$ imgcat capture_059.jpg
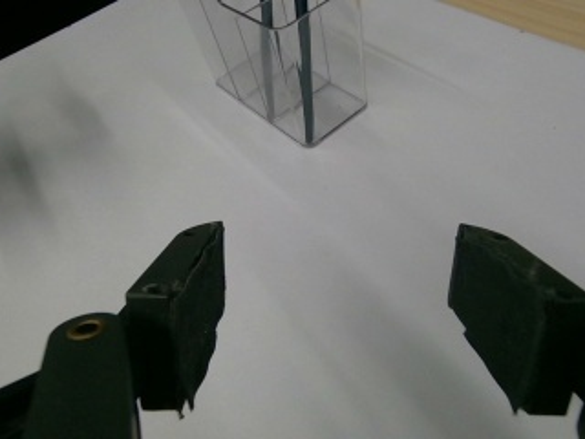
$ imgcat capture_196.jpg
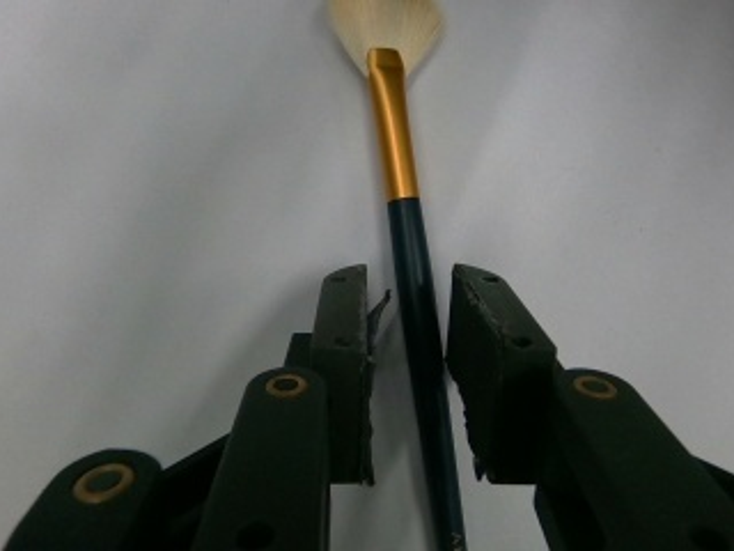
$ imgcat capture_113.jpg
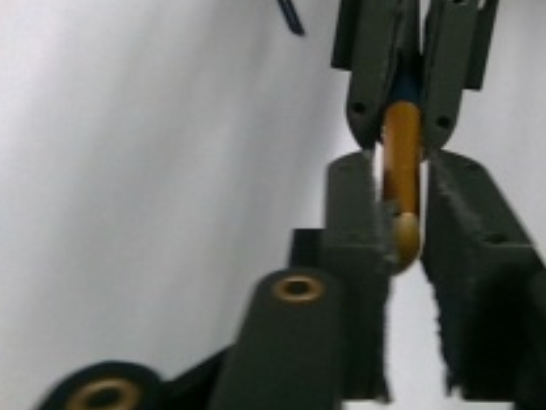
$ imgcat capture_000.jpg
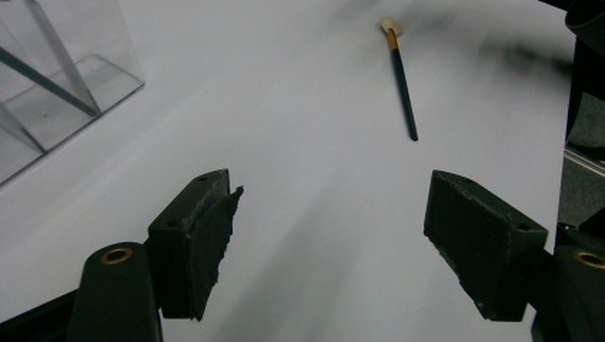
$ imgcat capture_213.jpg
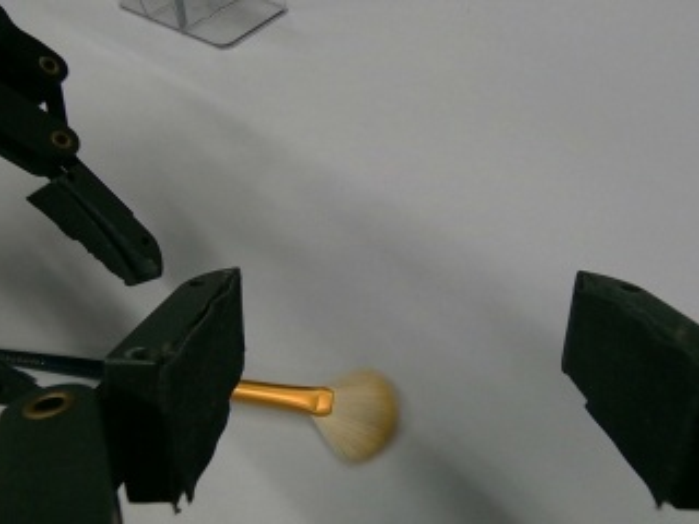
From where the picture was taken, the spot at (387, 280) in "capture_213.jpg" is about 7.2in away.
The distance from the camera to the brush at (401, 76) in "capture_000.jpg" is 11.1in.
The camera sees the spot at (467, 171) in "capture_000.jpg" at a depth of 9.3in.
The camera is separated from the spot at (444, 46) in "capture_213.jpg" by 10.7in.
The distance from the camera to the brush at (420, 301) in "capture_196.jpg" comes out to 3.9in.
